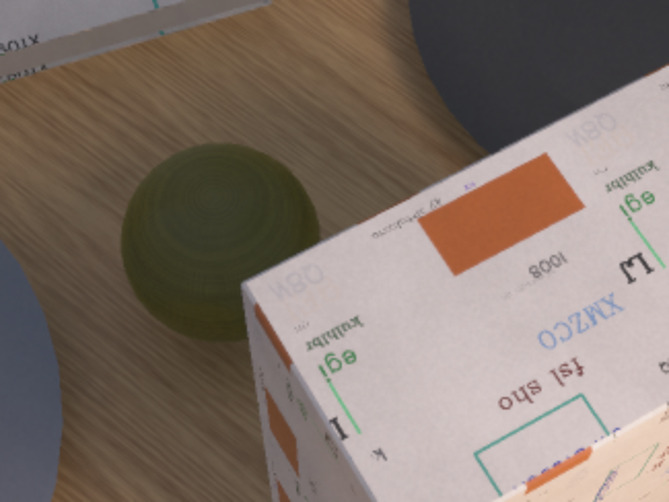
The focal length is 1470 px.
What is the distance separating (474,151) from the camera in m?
0.553

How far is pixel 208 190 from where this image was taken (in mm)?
469

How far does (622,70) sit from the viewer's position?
1.849 ft

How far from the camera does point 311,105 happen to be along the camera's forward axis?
56.2 centimetres

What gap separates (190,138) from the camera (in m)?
0.556

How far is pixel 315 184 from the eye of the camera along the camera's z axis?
547 mm

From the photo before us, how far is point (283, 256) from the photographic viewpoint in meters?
0.473

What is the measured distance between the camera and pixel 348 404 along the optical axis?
271 mm
